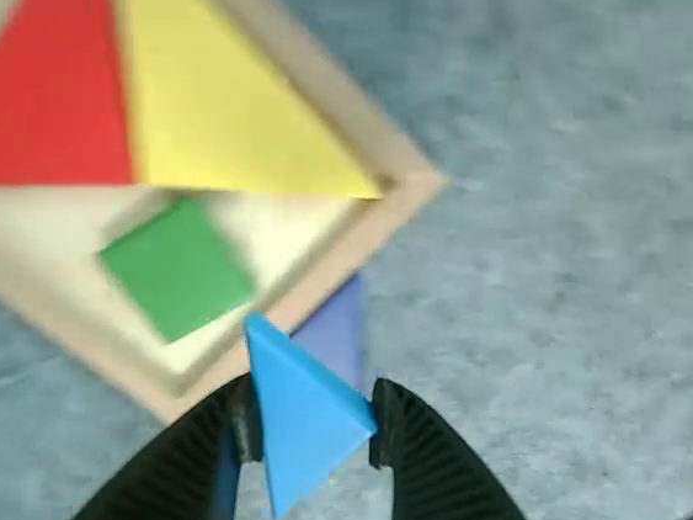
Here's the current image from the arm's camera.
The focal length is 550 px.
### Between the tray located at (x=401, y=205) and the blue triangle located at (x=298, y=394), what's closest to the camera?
Comparing how far the tray located at (x=401, y=205) and the blue triangle located at (x=298, y=394) are from the camera, the nearer is the blue triangle.

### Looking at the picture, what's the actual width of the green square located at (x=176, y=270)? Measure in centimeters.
For the green square located at (x=176, y=270), the width is 3.5 cm.

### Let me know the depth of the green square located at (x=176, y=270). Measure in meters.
Looking through the camera, the green square located at (x=176, y=270) is about 0.166 m away.

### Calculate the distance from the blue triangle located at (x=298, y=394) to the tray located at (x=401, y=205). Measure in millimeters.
The straight-line distance between the blue triangle located at (x=298, y=394) and the tray located at (x=401, y=205) is 71 mm.

